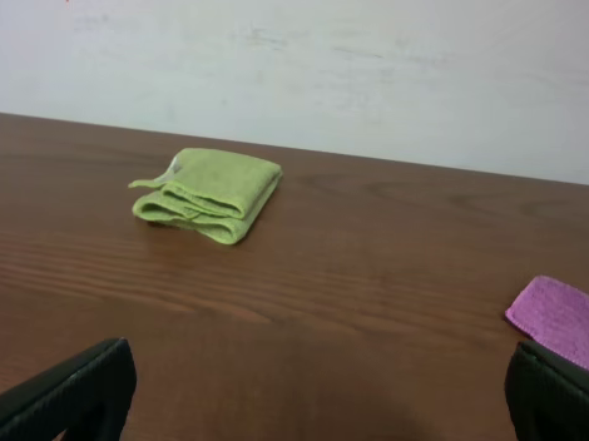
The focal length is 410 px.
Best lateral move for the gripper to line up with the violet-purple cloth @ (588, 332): right.
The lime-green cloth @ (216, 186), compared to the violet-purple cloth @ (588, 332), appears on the left side in the image.
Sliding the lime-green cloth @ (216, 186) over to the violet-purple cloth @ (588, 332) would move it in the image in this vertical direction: down.
